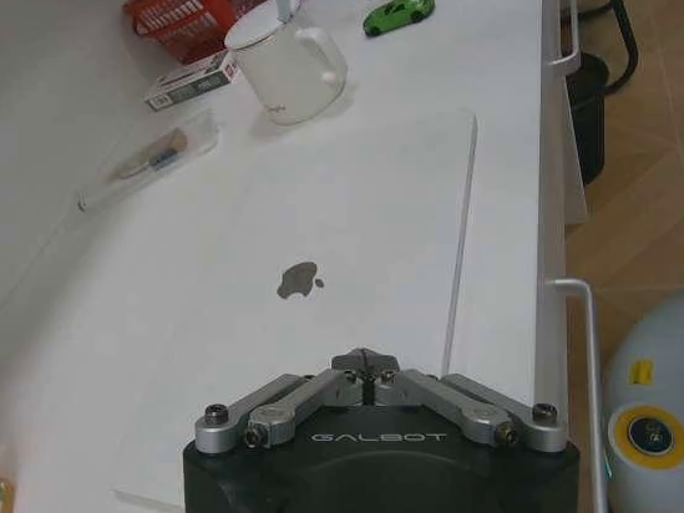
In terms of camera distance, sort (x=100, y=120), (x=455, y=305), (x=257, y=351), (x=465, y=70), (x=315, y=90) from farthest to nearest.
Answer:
(x=100, y=120), (x=315, y=90), (x=465, y=70), (x=257, y=351), (x=455, y=305)

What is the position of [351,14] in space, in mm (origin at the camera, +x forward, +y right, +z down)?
(607, 12, -305)

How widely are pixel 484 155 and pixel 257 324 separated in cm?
20.3

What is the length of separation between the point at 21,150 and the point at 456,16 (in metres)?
0.530

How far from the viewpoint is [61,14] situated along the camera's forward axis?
0.651 metres

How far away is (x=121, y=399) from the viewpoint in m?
0.371

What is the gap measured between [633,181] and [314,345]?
1177 mm

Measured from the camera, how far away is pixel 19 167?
0.588 metres

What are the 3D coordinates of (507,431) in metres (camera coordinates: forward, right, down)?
(0.128, 0.043, 0.046)

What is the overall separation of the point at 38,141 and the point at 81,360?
13.28 inches

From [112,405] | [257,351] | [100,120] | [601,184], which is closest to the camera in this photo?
[257,351]

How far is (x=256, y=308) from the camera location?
35.1 cm

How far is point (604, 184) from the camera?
122.5cm

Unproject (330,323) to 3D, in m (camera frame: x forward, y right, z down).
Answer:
(0.315, -0.007, 0.043)

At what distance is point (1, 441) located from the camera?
1.349ft

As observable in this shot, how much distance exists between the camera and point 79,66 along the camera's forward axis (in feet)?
2.192

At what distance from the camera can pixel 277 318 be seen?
0.336 meters

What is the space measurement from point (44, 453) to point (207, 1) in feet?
1.863

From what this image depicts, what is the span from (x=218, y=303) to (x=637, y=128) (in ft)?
4.363

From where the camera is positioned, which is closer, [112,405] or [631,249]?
[112,405]

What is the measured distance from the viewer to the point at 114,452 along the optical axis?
0.338 metres

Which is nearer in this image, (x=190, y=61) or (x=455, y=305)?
(x=455, y=305)

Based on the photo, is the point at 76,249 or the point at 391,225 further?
the point at 76,249
